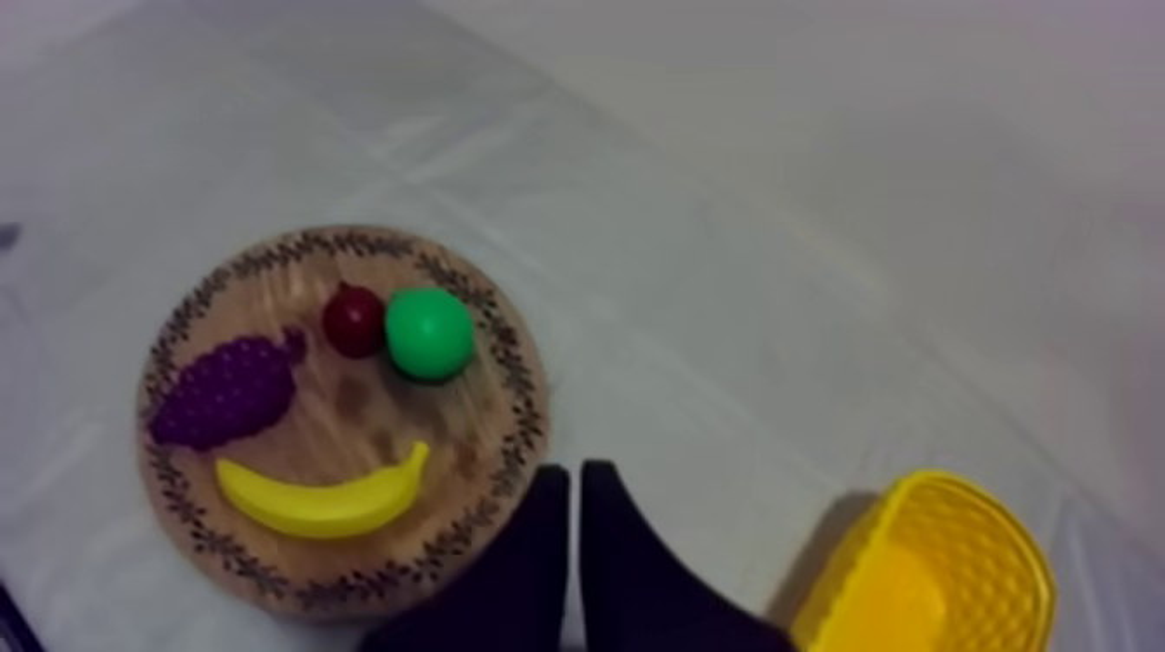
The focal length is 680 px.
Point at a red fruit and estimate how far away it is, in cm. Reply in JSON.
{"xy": [354, 311], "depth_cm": 45.1}
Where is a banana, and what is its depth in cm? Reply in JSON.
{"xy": [342, 510], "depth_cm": 38.8}
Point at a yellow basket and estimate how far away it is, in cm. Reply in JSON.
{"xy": [937, 585], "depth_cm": 46.0}
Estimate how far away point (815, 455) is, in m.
0.510
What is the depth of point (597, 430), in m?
0.486
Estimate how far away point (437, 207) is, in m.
0.557
